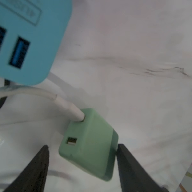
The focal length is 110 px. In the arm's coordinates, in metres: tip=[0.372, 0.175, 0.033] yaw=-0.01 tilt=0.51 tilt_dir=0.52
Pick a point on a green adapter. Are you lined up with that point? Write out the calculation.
Green adapter: at (90, 149)
Going straight down, the gripper lands at: (81, 153)
Gap right in the picture ≈ 0.000 m
Gap up in the picture ≈ 0.015 m
Picture right, in the arm's axes = (cos(yaw), sin(yaw)) = (cos(-0.01), sin(-0.01)) = (1.000, -0.010)
Picture up, in the arm's axes = (-sin(yaw), cos(yaw)) = (0.010, 1.000)
Move = gap right * picture right + gap up * picture up = 0.000 * (1.000, -0.010) + 0.015 * (0.010, 1.000) = (0.000, 0.015) m
Goal = tip + move = (0.372, 0.175) + (0.000, 0.015) = (0.372, 0.190) m
Length of the move = sqrt(0.000^2 + 0.015^2) = 0.015 m
Lined up (within 0.02 m)? 0.015 < 0.02, so yes
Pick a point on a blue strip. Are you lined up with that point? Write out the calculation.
Blue strip: at (47, 41)
Going straight down, the gripper lands at: (81, 153)
Gap right in the picture ≈ -0.027 m
Gap up in the picture ≈ 0.081 m
Picture right, in the arm's axes = (cos(yaw), sin(yaw)) = (cos(-0.01), sin(-0.01)) = (1.000, -0.010)
Picture up, in the arm's axes = (-sin(yaw), cos(yaw)) = (0.010, 1.000)
Move = gap right * picture right + gap up * picture up = -0.027 * (1.000, -0.010) + 0.081 * (0.010, 1.000) = (-0.026, 0.081) m
Goal = tip + move = (0.372, 0.175) + (-0.026, 0.081) = (0.346, 0.256) m
Length of the move = sqrt((-0.026)^2 + 0.081^2) = 0.085 m
Lined up (within 0.02 m)? 0.085 >= 0.02, so no
